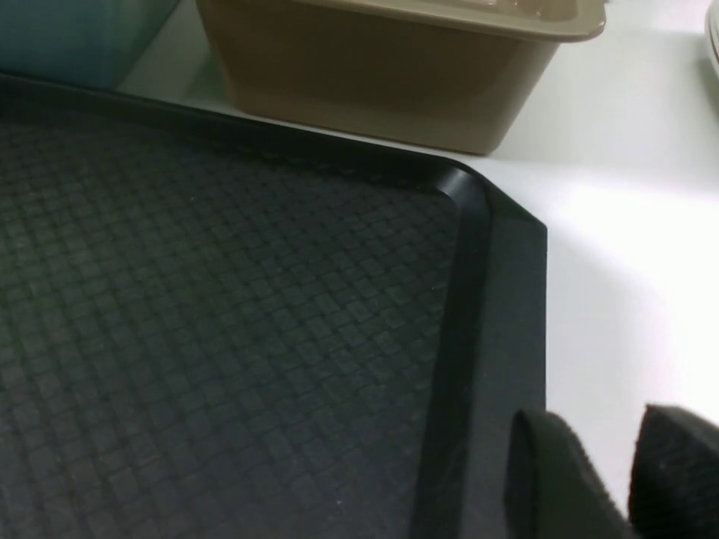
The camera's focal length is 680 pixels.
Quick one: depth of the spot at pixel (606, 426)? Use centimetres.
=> about 27.3 cm
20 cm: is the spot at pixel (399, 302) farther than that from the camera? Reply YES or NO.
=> YES
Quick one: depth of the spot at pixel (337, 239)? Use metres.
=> about 0.335 m
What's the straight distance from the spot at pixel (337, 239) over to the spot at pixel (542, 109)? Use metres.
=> about 0.206 m
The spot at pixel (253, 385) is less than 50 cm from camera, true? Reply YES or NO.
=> YES
